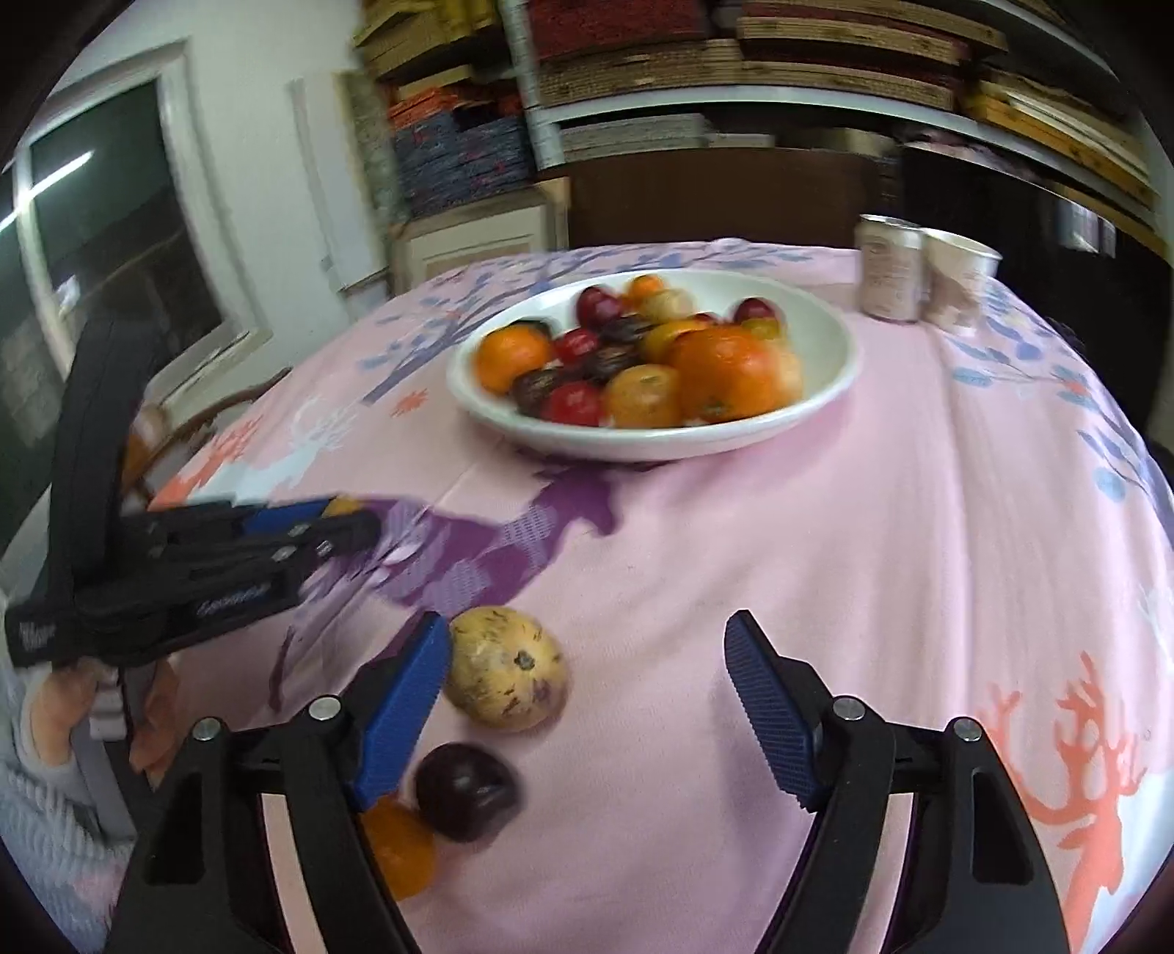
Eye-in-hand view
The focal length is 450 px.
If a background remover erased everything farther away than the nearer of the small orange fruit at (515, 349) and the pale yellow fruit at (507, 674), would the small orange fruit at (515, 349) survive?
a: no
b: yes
a: no
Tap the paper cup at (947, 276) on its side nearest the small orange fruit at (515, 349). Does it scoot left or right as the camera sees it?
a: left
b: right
b: right
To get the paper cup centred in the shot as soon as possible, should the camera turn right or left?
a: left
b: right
b: right
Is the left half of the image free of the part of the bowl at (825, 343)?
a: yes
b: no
a: yes
